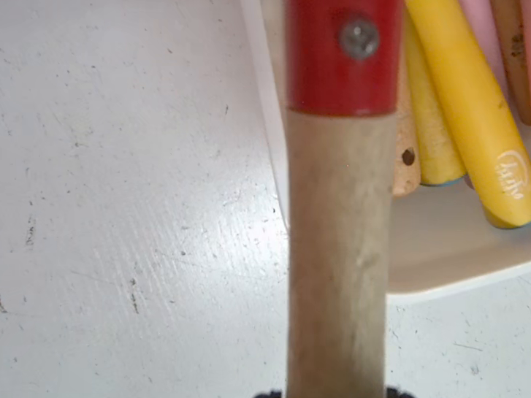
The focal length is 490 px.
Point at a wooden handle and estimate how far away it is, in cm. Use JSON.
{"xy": [337, 148], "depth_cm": 7.7}
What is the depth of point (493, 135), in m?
0.189
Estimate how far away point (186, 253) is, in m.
0.229
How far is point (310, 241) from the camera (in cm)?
8.0
